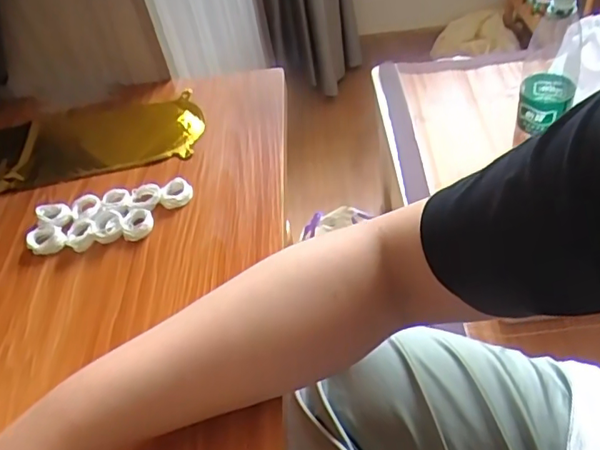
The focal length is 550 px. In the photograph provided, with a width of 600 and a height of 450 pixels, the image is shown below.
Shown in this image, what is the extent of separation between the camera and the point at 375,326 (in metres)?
0.375

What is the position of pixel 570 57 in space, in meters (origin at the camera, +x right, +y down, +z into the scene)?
(0.447, -0.277, 0.885)

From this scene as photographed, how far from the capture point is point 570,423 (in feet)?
1.577

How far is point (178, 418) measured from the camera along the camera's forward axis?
0.332m

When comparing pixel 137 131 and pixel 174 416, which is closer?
pixel 174 416

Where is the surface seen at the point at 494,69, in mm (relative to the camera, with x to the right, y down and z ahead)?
(422, -337, 1172)

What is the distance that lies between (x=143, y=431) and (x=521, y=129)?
787 millimetres

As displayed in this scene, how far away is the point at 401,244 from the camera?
1.219ft

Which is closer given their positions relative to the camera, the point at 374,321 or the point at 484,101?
the point at 374,321

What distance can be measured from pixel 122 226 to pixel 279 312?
8.08 inches

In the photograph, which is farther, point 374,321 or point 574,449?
point 574,449

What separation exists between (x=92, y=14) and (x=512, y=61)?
0.901 metres

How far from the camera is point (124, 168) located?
1.878 ft

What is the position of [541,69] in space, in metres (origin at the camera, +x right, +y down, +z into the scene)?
(0.408, -0.263, 0.909)

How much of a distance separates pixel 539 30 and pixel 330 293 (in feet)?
2.312

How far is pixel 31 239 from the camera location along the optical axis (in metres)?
0.501

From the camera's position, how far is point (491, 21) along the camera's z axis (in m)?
1.675

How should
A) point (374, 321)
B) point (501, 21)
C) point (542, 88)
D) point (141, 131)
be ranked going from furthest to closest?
1. point (501, 21)
2. point (542, 88)
3. point (141, 131)
4. point (374, 321)

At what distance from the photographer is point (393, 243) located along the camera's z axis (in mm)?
371

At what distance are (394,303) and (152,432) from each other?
17.1 centimetres

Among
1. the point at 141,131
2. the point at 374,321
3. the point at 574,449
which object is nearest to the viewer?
the point at 374,321

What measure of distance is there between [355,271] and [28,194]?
1.188 feet

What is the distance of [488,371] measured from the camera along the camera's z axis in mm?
509
